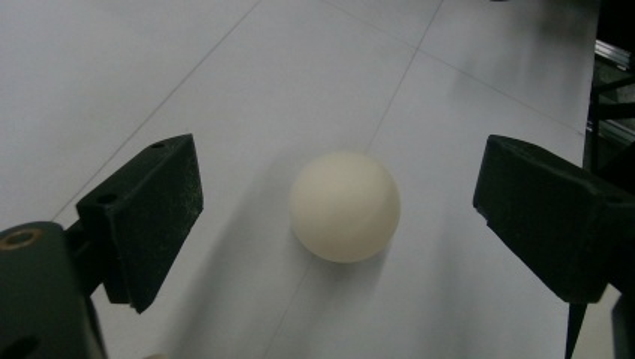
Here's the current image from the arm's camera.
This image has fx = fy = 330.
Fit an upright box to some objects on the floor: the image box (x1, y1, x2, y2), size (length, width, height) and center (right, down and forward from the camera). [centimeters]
1. white ball: [289, 153, 400, 263], [3.6, 3.2, 3.8], [0.8, 1.3, 11.8] cm

